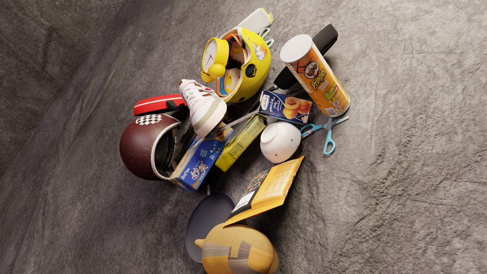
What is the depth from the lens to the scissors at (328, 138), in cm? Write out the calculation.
Edge pixels: (301, 138), (348, 117)
Actual span parallel to the image plane ≈ 12.8 cm
Span in the image = sqrt((348 - 301)^2 + (138 - 117)^2) = 51 px
Focal length ≈ 350 px
Depth = focal length * actual span / span in the image = 350 * 12.8 / 51 = 87.8 cm
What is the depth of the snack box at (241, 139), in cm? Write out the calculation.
Edge pixels: (263, 115), (217, 167)
Actual span parallel to the image plane ≈ 19.4 cm
Span in the image = sqrt((263 - 217)^2 + (167 - 115)^2) = 69 px
Depth = focal length * actual span / span in the image = 350 * 19.4 / 69 = 98.4 cm
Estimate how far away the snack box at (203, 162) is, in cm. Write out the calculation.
Edge pixels: (230, 127), (189, 191)
Actual span parallel to the image plane ≈ 22.2 cm
Span in the image = sqrt((230 - 189)^2 + (191 - 127)^2) = 76 px
Depth = focal length * actual span / span in the image = 350 * 22.2 / 76 = 102.2 cm
